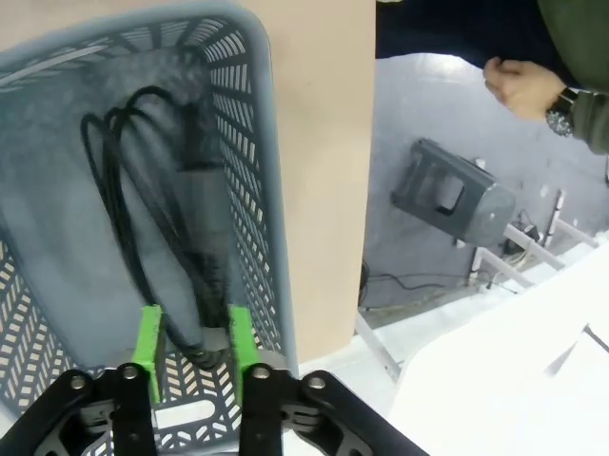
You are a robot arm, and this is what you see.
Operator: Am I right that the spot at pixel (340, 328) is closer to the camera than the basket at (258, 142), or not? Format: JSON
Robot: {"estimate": false}
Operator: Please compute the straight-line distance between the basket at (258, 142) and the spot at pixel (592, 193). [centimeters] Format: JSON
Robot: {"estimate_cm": 290.8}
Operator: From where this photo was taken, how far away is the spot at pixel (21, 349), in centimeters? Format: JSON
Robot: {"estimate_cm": 19.8}
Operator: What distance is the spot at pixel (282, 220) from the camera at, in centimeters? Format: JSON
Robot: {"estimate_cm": 19.0}
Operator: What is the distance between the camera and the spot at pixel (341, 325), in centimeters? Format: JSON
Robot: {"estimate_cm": 41.1}
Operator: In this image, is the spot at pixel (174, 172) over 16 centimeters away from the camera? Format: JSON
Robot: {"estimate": true}
